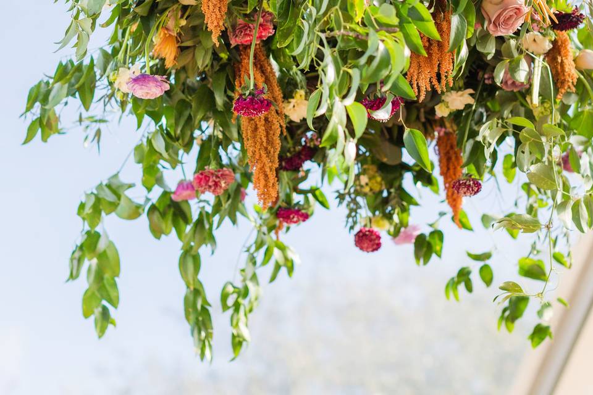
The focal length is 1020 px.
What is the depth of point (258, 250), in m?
2.091
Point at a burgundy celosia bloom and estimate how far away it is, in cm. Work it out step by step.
Pixel: (380, 104)
Edges: (365, 108), (403, 103)
Size in the image = sqrt((403 - 365)^2 + (108 - 103)^2) = 38 px
Actual size ≈ 5.4 cm
Distance = focal length * actual size / size in the image = 1020 * 5.4 / 38 = 144.9 cm
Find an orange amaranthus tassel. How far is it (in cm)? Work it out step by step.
Pixel: (262, 125)
Edges: (256, 46), (268, 207)
Size in the image = sqrt((268 - 256)^2 + (207 - 46)^2) = 161 px
Actual size ≈ 24.9 cm
Distance = focal length * actual size / size in the image = 1020 * 24.9 / 161 = 157.8 cm
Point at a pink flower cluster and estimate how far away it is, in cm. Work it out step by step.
Pixel: (249, 28)
Edges: (229, 39), (271, 22)
Size in the image = sqrt((271 - 229)^2 + (39 - 22)^2) = 45 px
Actual size ≈ 6.8 cm
Distance = focal length * actual size / size in the image = 1020 * 6.8 / 45 = 154.1 cm
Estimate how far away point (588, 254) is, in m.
2.501
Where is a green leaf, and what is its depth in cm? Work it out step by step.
Pixel: (519, 223)
Edges: (495, 222), (541, 224)
Size in the image = sqrt((541 - 495)^2 + (224 - 222)^2) = 46 px
Actual size ≈ 6.8 cm
Distance = focal length * actual size / size in the image = 1020 * 6.8 / 46 = 150.8 cm
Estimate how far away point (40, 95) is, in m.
1.795
